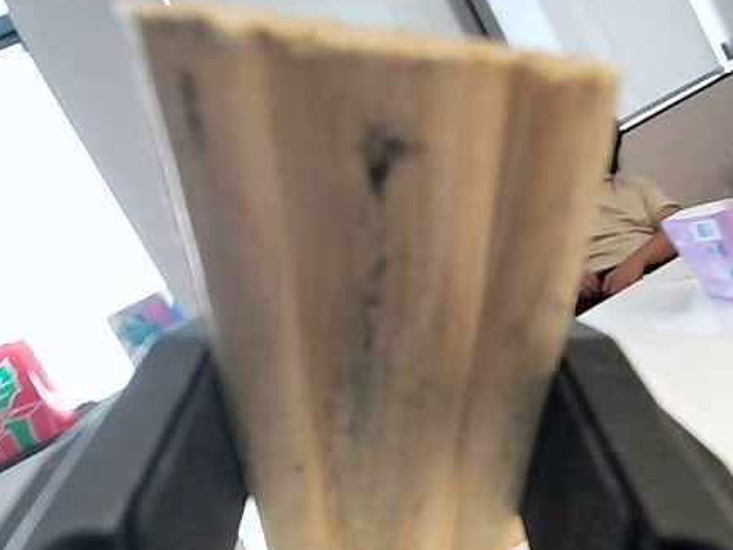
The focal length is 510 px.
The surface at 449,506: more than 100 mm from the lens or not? no
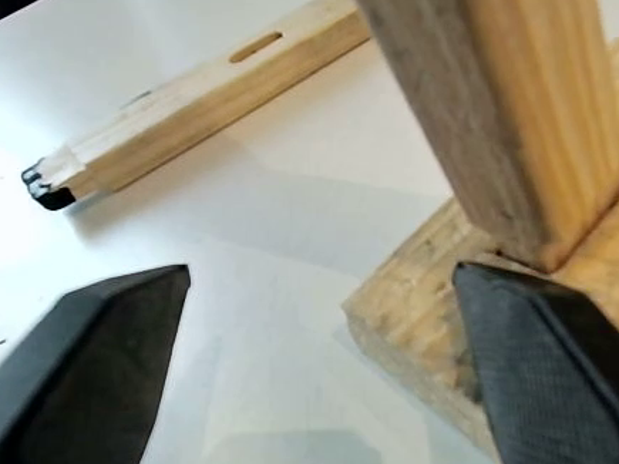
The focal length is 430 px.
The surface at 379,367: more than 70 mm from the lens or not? yes
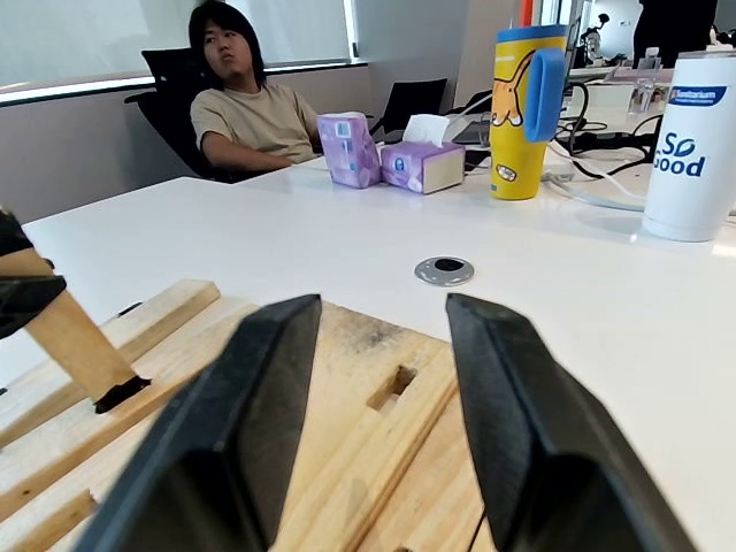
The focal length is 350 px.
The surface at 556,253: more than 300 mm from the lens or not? yes
